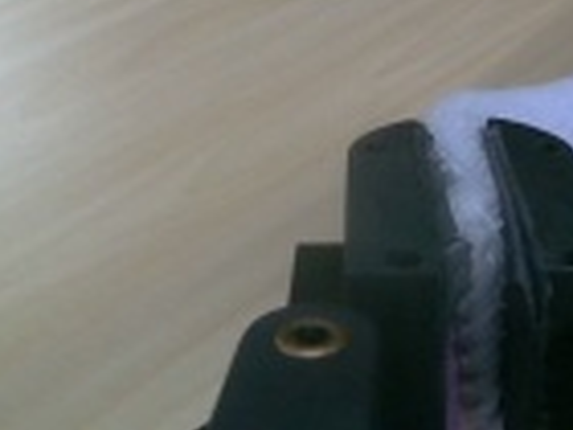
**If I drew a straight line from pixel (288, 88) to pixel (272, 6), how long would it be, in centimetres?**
Going straight from pixel (288, 88) to pixel (272, 6) covers 5.6 centimetres.

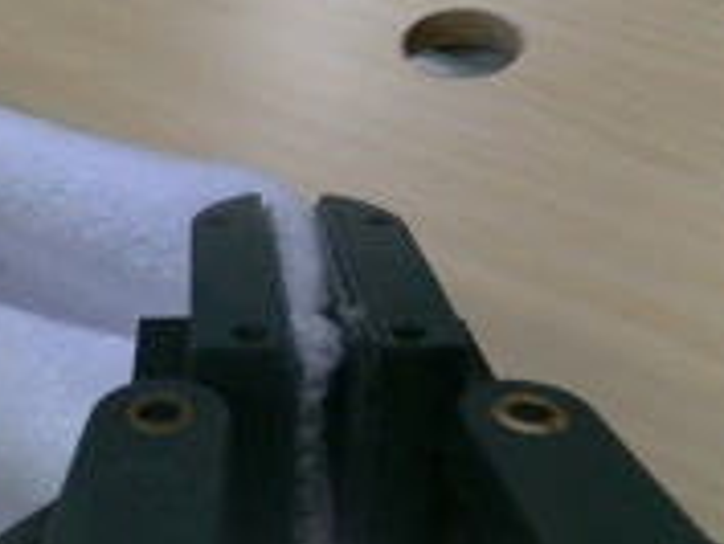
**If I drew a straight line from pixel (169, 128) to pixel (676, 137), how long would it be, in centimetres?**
Going straight from pixel (169, 128) to pixel (676, 137) covers 18.7 centimetres.

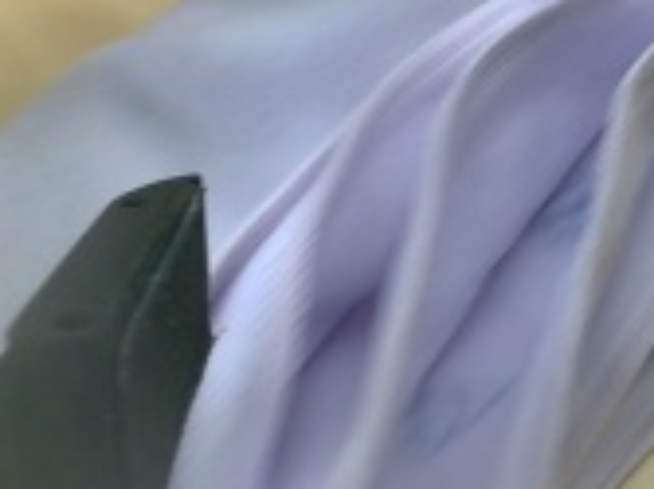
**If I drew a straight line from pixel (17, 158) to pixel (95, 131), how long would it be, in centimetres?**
Going straight from pixel (17, 158) to pixel (95, 131) covers 2.7 centimetres.

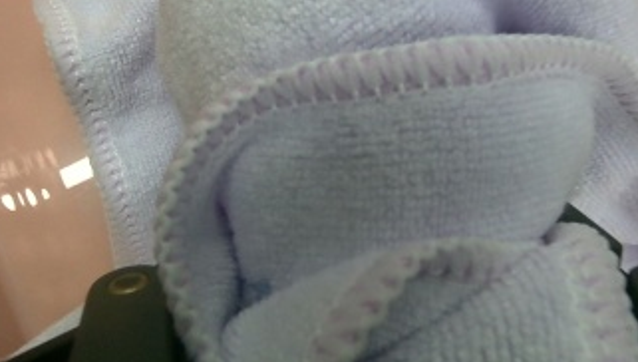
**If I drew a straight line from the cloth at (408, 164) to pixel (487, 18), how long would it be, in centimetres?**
Going straight from the cloth at (408, 164) to pixel (487, 18) covers 2.9 centimetres.

